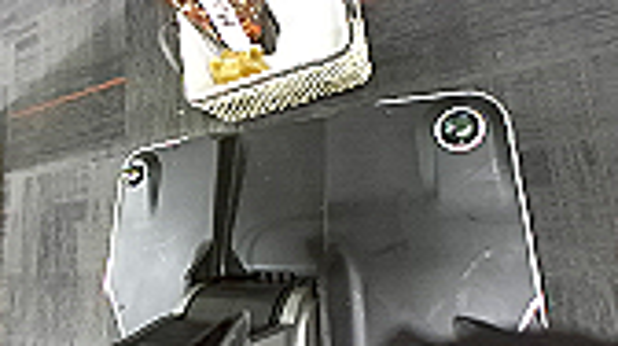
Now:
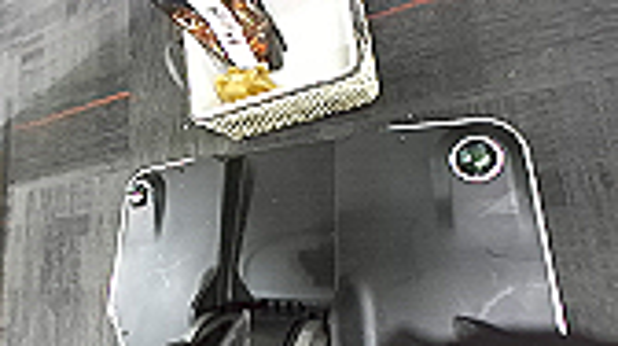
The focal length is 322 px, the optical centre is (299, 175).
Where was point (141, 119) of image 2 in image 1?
[137, 104]
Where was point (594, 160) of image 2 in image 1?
[579, 137]
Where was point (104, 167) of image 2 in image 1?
[101, 152]
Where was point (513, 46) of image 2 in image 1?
[501, 27]
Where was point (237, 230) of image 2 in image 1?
[230, 204]
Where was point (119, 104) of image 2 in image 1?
[115, 90]
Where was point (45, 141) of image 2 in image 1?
[42, 128]
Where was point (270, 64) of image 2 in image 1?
[263, 47]
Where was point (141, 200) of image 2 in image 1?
[137, 178]
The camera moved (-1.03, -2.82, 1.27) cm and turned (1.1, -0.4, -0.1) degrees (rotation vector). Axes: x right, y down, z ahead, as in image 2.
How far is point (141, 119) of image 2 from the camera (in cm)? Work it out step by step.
In image 1: (137, 104)
Lens distortion: small
Without the rotation = (137, 104) rotated by (-1.1, 0.4, 0.1) degrees = (141, 110)
Shift in y = 110 − 119 = -9 px, too small to triangulate
Depth ≈ 98.7 cm
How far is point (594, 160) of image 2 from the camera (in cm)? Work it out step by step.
In image 1: (579, 137)
Lens distortion: small
Without the rotation = (579, 137) rotated by (-1.1, 0.4, 0.1) degrees = (582, 144)
Shift in y = 144 − 160 = -16 px
Pixels from centre = 144 − 175 = -31 px
Depth = (focal length × move down − pixels from centre × move ahead) ÷ shift = (322 × (-2.82) − (-31) × 1.27) ÷ (-16) = (-908.04 − (-39.37)) ÷ (-16) = -868.67 ÷ (-16) = 54.3 cm
